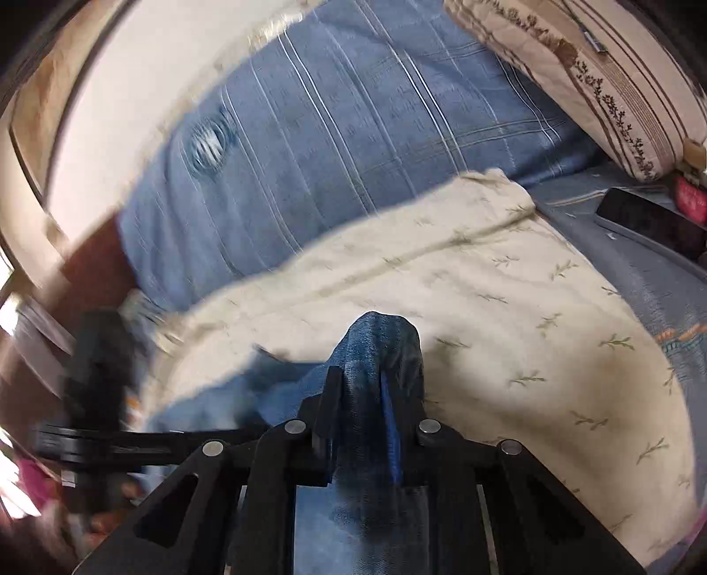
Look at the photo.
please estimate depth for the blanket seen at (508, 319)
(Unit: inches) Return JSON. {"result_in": 6.7}
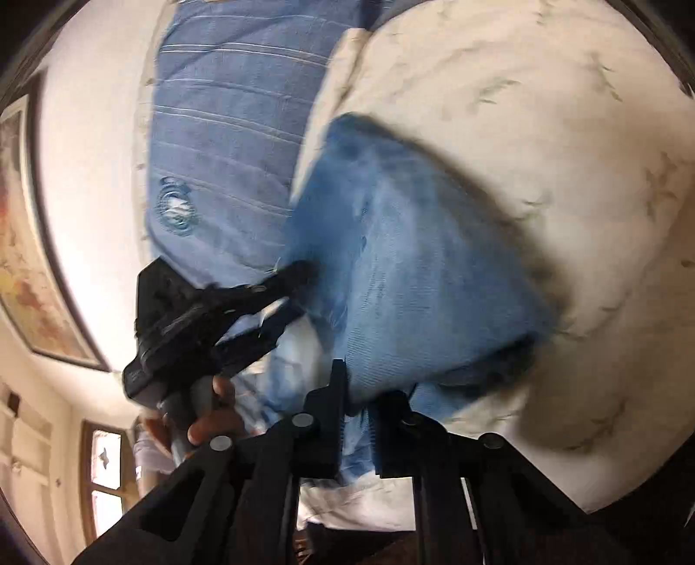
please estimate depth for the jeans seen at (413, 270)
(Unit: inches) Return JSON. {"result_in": 3.8}
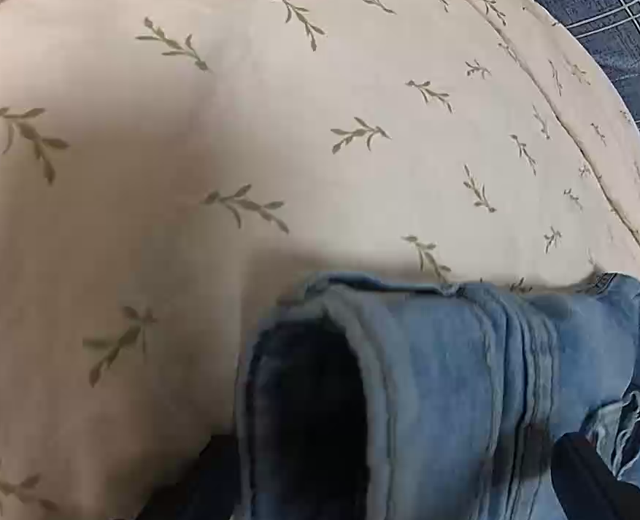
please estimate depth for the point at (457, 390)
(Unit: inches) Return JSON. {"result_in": 3.6}
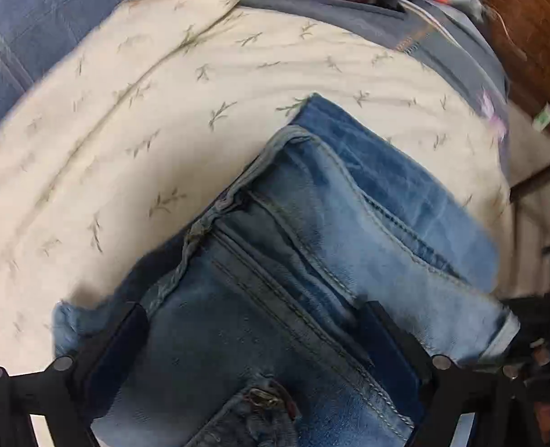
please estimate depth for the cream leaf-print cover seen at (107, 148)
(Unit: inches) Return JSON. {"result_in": 7.0}
